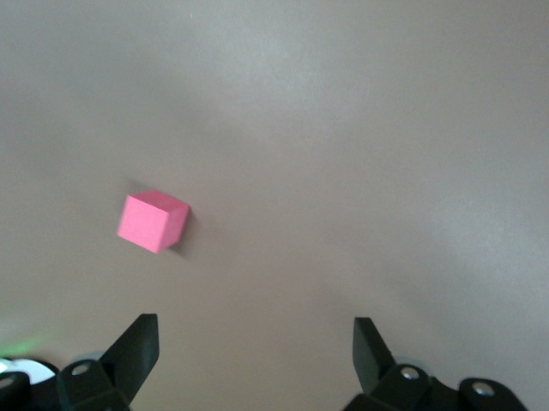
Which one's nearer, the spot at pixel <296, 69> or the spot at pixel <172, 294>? The spot at pixel <296, 69>
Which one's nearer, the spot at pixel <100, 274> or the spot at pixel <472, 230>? The spot at pixel <472, 230>
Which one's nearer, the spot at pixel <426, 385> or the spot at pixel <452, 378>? The spot at pixel <426, 385>
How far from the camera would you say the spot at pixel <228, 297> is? 48.7 centimeters
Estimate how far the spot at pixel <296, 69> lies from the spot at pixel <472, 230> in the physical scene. 29.7 centimeters
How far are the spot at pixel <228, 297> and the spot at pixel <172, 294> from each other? 9.0 centimeters
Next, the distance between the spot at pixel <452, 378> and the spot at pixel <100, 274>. 53.8 centimeters
